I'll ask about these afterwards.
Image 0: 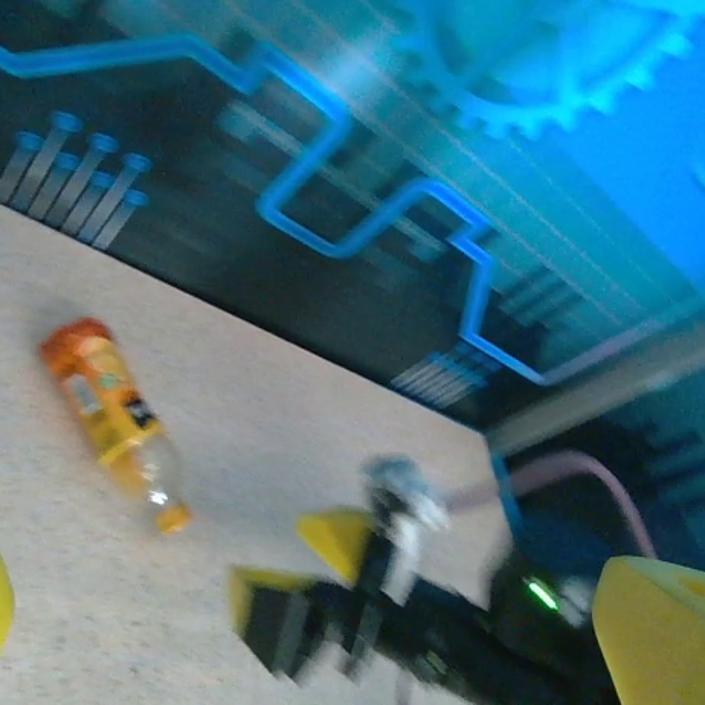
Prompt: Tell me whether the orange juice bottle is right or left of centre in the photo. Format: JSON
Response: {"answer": "left"}

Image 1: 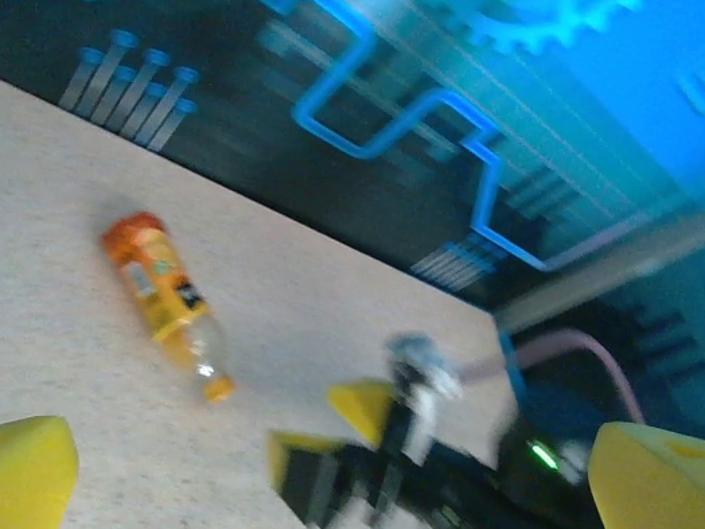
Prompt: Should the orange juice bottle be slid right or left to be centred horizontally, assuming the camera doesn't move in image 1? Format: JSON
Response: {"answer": "right"}

